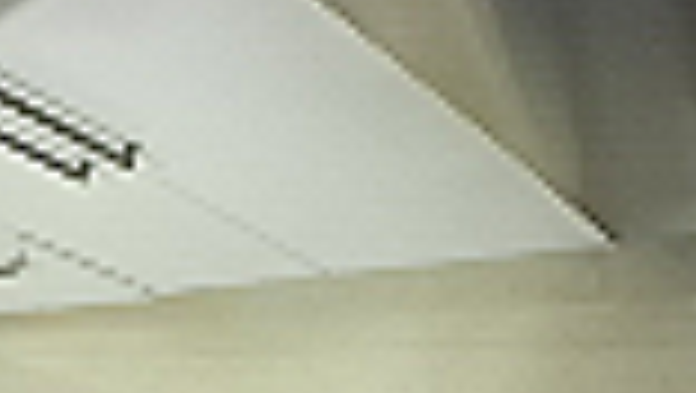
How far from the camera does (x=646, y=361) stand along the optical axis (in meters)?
1.039

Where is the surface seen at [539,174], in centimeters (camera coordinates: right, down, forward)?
(20.5, -2.2, 90.3)

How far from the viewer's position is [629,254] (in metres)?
1.120

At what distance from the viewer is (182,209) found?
3.872ft

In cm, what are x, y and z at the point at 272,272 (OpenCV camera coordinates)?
(-13.3, 13.3, 139.9)

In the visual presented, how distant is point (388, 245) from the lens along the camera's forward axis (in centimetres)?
118.1

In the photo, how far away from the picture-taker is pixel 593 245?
3.475ft

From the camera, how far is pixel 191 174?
3.472 feet

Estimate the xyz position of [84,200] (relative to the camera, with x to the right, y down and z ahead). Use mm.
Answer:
(-405, 6, 1218)

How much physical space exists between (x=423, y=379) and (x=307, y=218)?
32.5 cm

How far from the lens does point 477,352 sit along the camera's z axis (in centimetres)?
120.4

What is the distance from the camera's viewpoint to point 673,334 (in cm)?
103.3

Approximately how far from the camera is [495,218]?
3.383ft
